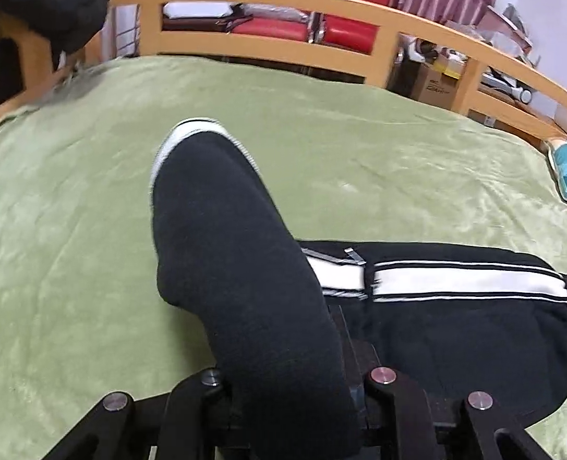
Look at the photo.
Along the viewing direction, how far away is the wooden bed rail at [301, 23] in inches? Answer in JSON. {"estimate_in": 55.5}
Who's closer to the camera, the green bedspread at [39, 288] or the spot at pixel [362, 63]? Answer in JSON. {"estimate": "green bedspread at [39, 288]"}
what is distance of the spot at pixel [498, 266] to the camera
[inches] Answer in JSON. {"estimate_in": 13.0}
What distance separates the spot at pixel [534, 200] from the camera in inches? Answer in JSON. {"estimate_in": 23.0}
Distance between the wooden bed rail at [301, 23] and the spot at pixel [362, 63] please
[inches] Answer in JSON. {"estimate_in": 35.8}
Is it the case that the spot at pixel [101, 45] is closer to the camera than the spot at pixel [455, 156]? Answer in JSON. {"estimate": false}
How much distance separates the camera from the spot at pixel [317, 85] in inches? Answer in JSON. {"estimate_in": 29.2}
